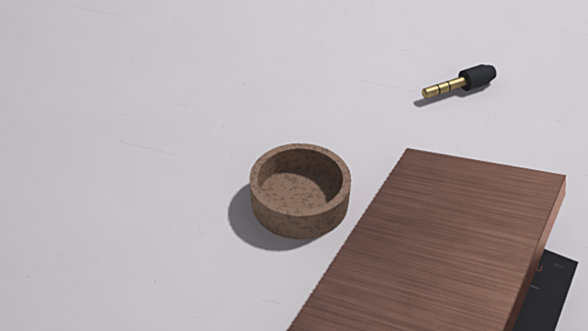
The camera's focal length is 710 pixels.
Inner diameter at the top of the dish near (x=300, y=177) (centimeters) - 4.3 cm
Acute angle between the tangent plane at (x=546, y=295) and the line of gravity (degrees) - 90°
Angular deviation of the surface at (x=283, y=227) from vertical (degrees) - 2°
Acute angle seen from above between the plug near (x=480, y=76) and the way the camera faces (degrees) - 64°
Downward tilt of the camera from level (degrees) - 44°
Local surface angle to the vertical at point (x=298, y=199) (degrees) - 90°
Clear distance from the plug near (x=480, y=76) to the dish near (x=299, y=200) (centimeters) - 8.5 cm
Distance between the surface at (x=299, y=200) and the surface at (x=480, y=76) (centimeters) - 14.8 cm
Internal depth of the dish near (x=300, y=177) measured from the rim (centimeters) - 1.4 cm
